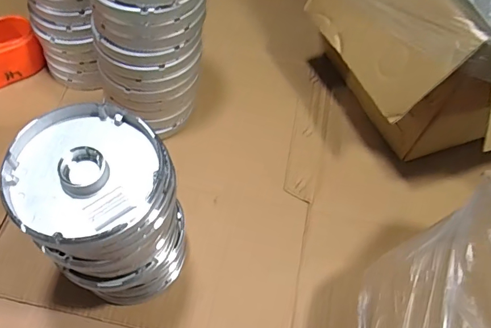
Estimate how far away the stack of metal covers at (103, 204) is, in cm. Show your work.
Edge pixels: (106, 103), (106, 301)
Actual size ≈ 21.5 cm
Apparent size = 301 - 103 = 198 px
Focal length ≈ 420 px
Depth = focal length * actual size / apparent size = 420 * 21.5 / 198 = 45.6 cm
